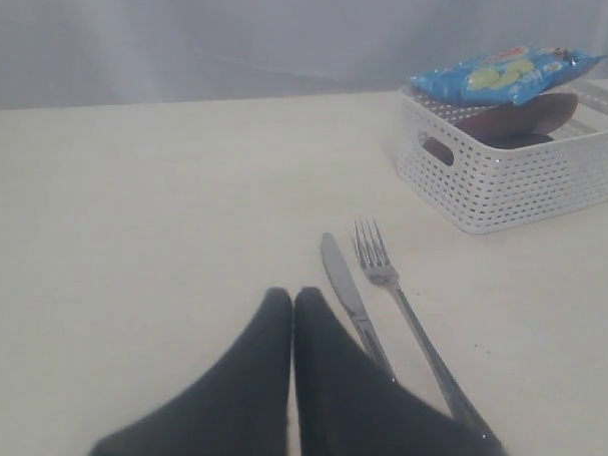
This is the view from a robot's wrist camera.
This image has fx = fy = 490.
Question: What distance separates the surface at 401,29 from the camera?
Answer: Roughly 0.764 m.

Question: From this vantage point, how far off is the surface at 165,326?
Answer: Roughly 0.350 m.

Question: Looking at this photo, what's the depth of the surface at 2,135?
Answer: Roughly 0.561 m.

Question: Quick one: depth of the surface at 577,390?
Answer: Roughly 0.323 m.

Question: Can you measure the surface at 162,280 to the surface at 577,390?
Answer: Roughly 0.296 m.

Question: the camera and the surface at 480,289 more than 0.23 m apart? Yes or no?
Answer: Yes.

